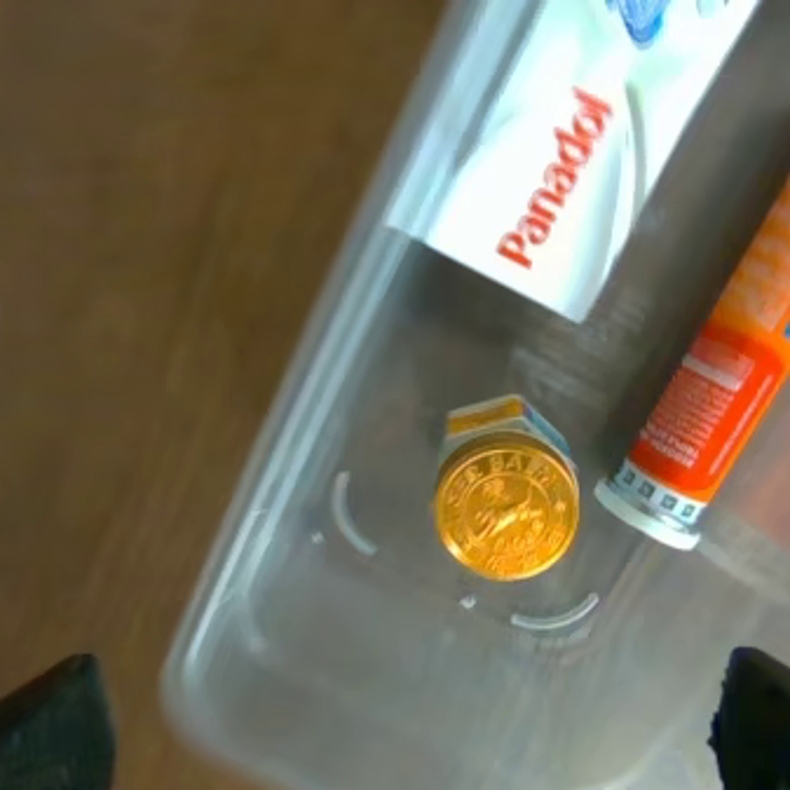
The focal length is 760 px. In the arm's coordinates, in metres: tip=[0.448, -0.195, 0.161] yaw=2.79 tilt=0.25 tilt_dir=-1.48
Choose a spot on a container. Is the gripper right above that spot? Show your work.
Container: pixel (458, 706)
Spot straight below the gripper: (467, 443)
Error right in the image ≈ -0.003 m
Error up in the image ≈ -0.114 m
Image right, in the arm's axes = (cos(yaw), sin(yaw)) = (cos(2.79), sin(2.79)) = (-0.939, 0.344)
Image up, in the arm's axes = (-sin(yaw), cos(yaw)) = (-0.344, -0.939)
Move = error right × image right + error up × image up = -0.003 × (-0.939, 0.344) + (-0.114) × (-0.344, -0.939) = (0.042, 0.106) m
New position = tip + move = (0.448, -0.195) + (0.042, 0.106) = (0.490, -0.089) m
Distance to move = √(0.042² + 0.106²) = 0.114 m
Lined up (within 0.02 m)? 0.114 ≥ 0.02, so no
